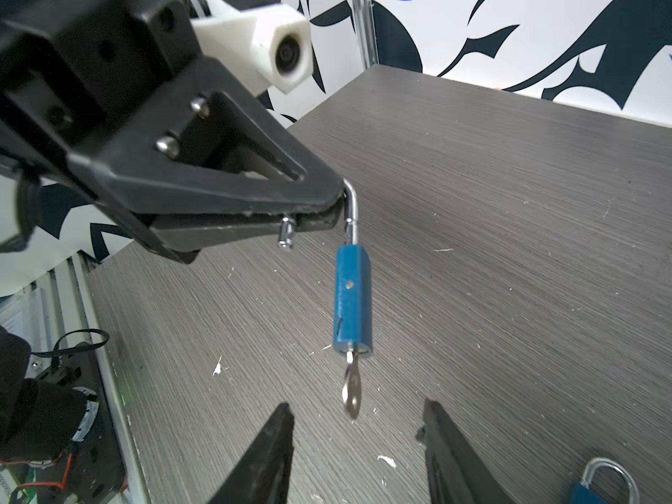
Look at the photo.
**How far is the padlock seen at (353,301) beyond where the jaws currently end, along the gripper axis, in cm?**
1.8

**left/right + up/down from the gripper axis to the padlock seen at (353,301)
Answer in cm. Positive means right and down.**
-0.1, -3.0

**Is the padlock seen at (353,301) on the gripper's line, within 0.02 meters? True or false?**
false

